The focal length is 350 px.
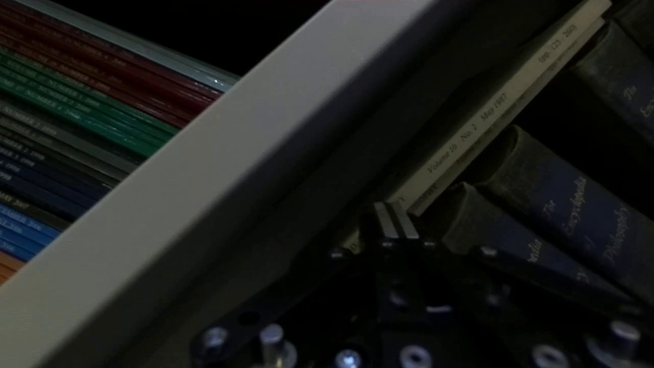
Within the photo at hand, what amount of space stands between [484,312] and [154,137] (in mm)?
222

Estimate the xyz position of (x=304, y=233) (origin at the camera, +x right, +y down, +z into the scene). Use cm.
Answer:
(-2.6, 5.8, 40.9)

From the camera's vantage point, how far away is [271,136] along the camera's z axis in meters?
0.11

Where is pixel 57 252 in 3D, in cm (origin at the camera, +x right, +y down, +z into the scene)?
(-7.7, 2.0, 9.8)

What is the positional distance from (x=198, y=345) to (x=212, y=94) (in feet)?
0.58

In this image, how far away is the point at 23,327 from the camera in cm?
9.6

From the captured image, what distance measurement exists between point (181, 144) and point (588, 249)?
205 millimetres

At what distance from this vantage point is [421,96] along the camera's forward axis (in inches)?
17.42

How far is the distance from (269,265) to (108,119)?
9.07 inches

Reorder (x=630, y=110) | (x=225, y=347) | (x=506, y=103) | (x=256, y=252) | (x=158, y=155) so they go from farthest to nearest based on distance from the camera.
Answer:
(x=256, y=252), (x=630, y=110), (x=506, y=103), (x=158, y=155), (x=225, y=347)

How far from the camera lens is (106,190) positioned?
9.08 inches

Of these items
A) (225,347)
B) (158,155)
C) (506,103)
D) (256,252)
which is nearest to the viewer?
(225,347)

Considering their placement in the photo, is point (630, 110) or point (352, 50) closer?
point (352, 50)

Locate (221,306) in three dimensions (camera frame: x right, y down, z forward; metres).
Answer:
(-0.117, 0.136, 0.387)

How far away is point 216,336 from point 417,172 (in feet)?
0.41

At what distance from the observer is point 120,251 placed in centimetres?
10.1

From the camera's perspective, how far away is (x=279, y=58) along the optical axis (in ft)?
0.37

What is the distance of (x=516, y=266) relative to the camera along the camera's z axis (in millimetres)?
111

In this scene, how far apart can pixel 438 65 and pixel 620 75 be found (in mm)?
253

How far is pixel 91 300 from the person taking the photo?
3.88 inches

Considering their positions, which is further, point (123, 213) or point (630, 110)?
point (630, 110)

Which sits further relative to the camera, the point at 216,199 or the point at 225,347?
the point at 216,199

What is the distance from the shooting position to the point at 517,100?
0.604 feet
